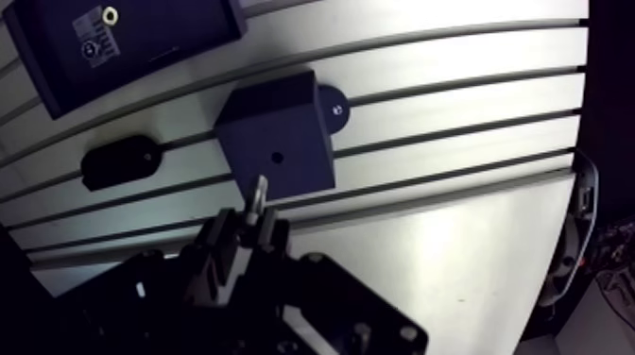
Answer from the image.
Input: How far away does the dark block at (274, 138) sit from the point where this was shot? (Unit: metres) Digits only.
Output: 0.256
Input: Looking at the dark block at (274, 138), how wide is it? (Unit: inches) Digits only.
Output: 3.0
